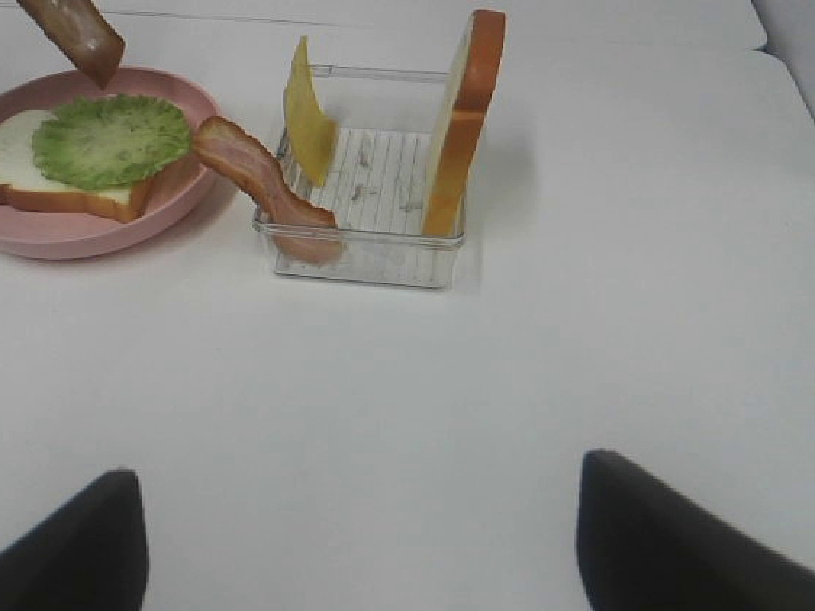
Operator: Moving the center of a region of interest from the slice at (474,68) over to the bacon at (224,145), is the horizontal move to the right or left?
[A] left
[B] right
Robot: A
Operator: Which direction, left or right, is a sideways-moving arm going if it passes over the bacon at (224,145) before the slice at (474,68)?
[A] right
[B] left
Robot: A
